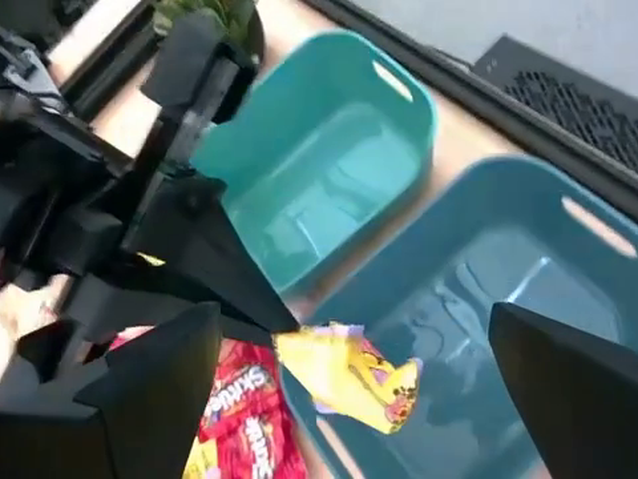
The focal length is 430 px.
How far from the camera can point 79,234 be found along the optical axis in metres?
0.157

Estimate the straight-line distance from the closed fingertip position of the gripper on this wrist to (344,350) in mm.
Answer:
57

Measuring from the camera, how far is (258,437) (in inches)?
12.52

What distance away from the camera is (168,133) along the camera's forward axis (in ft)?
0.541

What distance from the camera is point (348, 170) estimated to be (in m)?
0.378

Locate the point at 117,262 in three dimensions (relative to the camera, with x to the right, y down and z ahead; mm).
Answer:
(-84, 10, 179)

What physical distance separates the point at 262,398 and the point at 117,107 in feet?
1.342

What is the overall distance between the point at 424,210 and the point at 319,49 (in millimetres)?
172

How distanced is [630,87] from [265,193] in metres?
1.168

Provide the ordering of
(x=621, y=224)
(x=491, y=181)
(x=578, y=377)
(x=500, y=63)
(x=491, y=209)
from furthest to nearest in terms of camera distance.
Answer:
(x=500, y=63)
(x=491, y=209)
(x=491, y=181)
(x=621, y=224)
(x=578, y=377)

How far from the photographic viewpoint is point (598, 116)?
581mm

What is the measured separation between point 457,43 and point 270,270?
1263mm

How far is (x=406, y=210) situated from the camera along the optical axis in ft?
1.144

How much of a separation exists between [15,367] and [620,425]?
0.652ft

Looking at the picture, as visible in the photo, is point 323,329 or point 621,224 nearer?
point 323,329

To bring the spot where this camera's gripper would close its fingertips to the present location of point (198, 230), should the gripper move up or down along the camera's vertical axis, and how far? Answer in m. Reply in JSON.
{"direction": "up", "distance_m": 0.023}

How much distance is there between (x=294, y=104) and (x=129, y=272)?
0.243 m

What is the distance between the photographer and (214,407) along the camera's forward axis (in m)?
0.332

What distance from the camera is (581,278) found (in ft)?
0.918

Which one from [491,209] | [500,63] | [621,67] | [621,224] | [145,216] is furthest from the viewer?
[621,67]

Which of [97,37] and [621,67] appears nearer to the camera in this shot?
[97,37]

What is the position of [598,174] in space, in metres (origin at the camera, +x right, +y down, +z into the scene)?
(0.190, -0.044, 0.290)

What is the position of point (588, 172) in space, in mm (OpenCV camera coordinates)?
(184, -46, 293)

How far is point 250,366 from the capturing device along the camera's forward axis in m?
0.337

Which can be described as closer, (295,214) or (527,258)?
(527,258)

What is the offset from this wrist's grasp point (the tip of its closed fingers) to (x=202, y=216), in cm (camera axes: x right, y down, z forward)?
(-5.9, -2.9, 7.1)

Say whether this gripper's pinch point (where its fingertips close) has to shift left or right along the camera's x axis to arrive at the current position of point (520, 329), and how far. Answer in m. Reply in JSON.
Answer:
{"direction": "right", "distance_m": 0.033}
